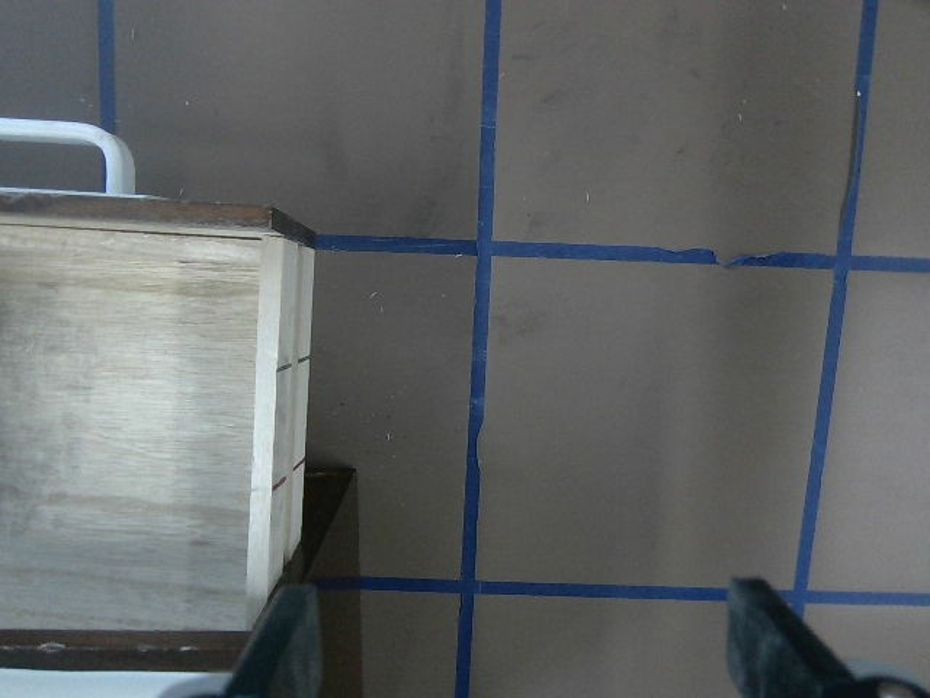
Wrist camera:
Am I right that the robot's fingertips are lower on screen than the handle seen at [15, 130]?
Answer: yes
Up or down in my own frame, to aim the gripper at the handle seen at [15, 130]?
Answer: up
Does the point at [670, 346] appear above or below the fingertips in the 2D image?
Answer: above
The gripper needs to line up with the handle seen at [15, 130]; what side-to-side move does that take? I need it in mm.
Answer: left by 210mm
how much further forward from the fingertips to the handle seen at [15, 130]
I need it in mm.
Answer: 144mm
